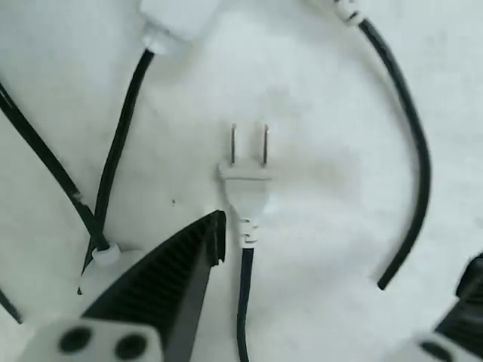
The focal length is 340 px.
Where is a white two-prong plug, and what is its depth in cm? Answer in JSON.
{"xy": [247, 177], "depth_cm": 14.8}
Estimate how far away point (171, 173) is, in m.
0.151
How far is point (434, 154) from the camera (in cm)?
13.6
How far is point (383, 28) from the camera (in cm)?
11.9
